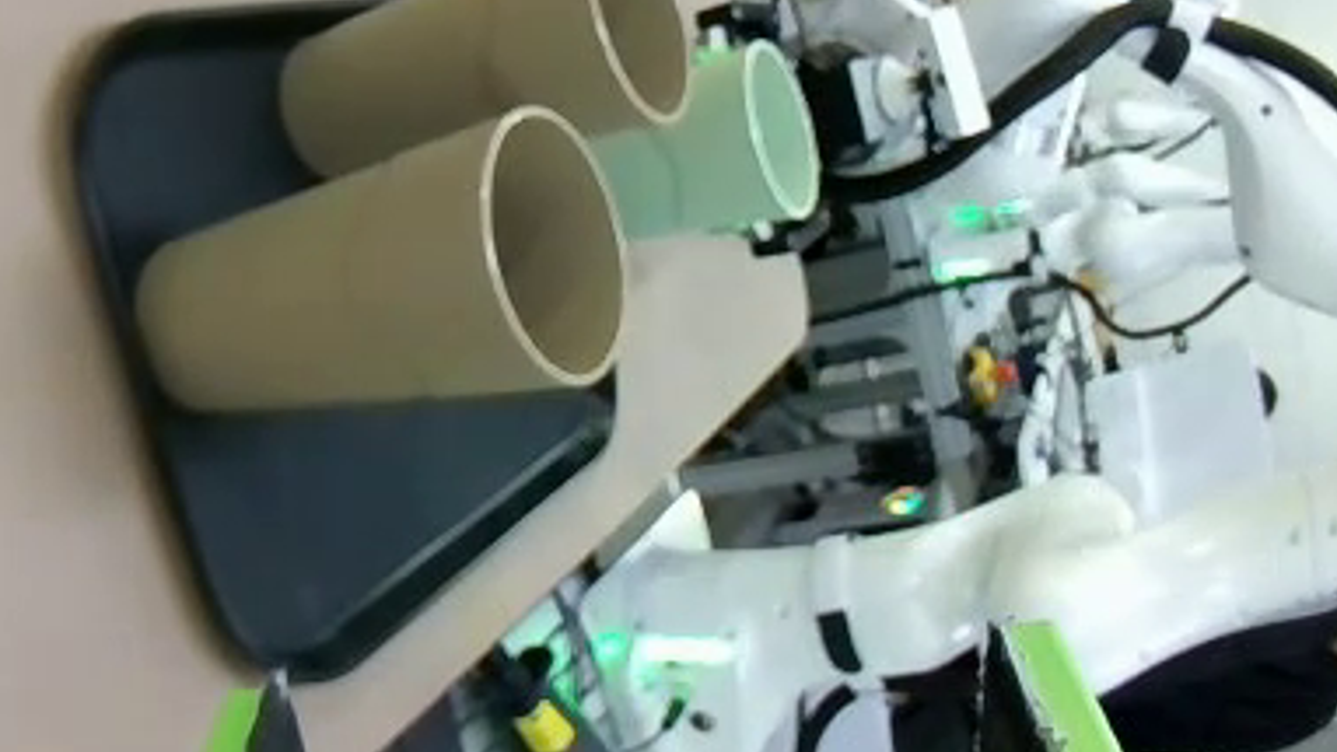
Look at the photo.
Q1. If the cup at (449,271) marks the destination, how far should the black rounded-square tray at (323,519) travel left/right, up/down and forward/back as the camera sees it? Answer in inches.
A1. right: 2 inches, up: 4 inches, back: 4 inches

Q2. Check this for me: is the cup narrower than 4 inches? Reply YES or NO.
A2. YES

